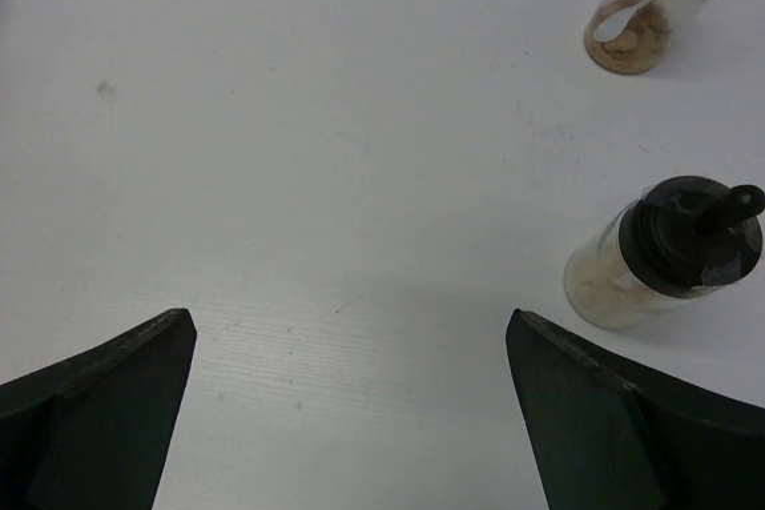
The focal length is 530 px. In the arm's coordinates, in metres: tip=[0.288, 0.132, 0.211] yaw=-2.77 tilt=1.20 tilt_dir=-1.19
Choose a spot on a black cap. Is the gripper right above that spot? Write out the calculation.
Black cap: pixel (692, 235)
Going straight down, the gripper lands at: (362, 388)
Error right in the image ≈ 0.167 m
Error up in the image ≈ 0.063 m
Image right, in the arm's axes = (cos(yaw), sin(yaw)) = (cos(-2.77), sin(-2.77)) = (-0.932, -0.363)
Image up, in the arm's axes = (-sin(yaw), cos(yaw)) = (0.363, -0.932)
Move = error right × image right + error up × image up = 0.167 × (-0.932, -0.363) + 0.063 × (0.363, -0.932) = (-0.133, -0.119) m
Target = tip + move = (0.288, 0.132) + (-0.133, -0.119) = (0.155, 0.013) m
Distance to move = √((-0.133)² + (-0.119)²) = 0.178 m
Lined up (within 0.02 m)? 0.178 ≥ 0.02, so no
